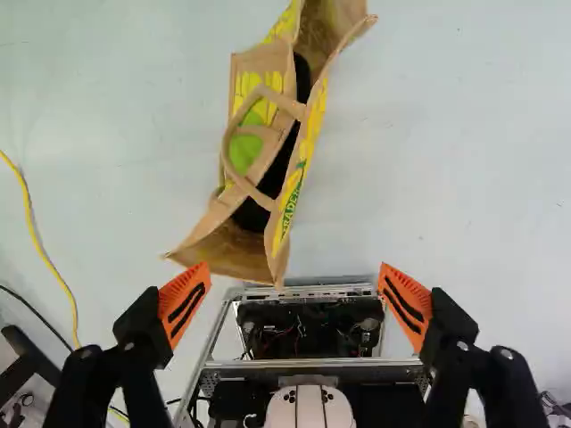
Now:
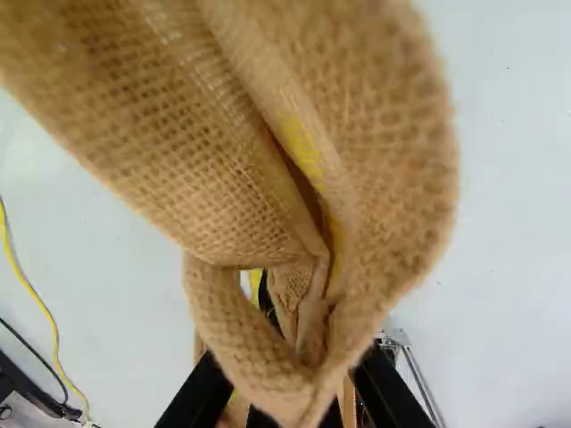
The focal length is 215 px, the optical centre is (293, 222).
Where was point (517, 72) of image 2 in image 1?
[464, 33]
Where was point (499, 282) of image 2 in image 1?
[476, 234]
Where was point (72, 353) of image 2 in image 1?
[90, 330]
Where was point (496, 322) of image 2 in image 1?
[480, 276]
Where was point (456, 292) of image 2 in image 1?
[437, 246]
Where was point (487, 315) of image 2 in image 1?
[470, 269]
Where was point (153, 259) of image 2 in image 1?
[161, 229]
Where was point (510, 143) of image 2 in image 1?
[467, 98]
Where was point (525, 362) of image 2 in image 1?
[517, 319]
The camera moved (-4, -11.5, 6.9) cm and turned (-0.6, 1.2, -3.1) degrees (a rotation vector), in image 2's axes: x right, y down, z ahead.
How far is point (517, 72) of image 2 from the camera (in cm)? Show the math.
Same point in image 1: (464, 33)
Lens distortion: too large to triangulate
Estimated depth ≈ 39.6 cm
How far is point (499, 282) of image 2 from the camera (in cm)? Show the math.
Same point in image 1: (476, 234)
Lens distortion: small
With the camera's turn undone = (476, 234) rotated by (0.6, -1.2, 3.1) degrees = (467, 241)
Shift in y = 241 − 282 = -41 px
Pixels from centre = 241 − 222 = 19 px
Depth = (focal length × move down − pixels from centre × move ahead) ÷ shift = (215 × (-11.5) − 19 × 6.9) ÷ (-41) = (-2472.5 − 131.1) ÷ (-41) = -2603.6 ÷ (-41) = 63.5 cm
